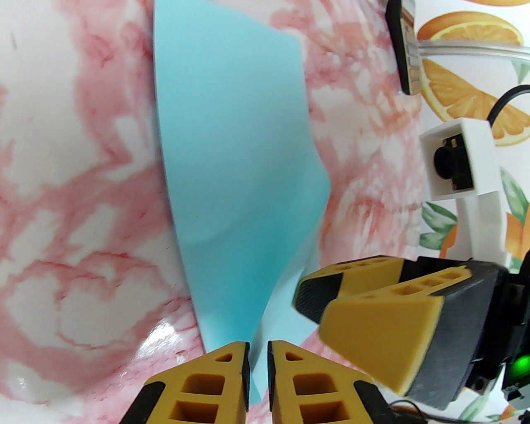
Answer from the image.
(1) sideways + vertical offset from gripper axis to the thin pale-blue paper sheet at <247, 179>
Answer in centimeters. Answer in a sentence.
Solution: To line the gripper up with the thin pale-blue paper sheet at <247, 179> in its own frame, it should move 0.3 centimeters right and 4.0 centimeters up.
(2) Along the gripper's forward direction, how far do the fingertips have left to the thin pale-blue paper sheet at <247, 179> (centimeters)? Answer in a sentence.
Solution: The thin pale-blue paper sheet at <247, 179> lies ahead of the gripper tips, along the gripper axis, by 5.5 centimeters.
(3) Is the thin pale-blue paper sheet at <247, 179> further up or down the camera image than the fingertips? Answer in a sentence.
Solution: The thin pale-blue paper sheet at <247, 179> is further up in the camera image.
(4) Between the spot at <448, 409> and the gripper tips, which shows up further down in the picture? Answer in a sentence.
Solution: In the picture, the spot at <448, 409> appears further down.
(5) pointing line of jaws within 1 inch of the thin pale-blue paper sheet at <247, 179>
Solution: No
